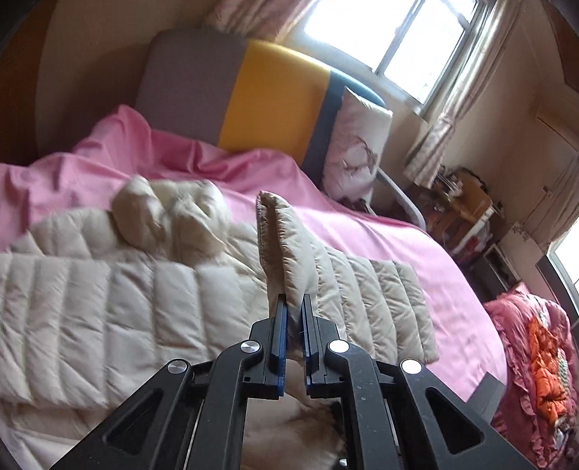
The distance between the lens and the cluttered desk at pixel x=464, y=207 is 68 in.
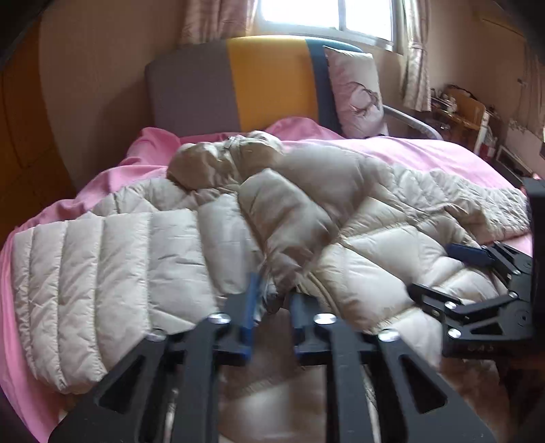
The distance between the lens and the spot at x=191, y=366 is 2 in.
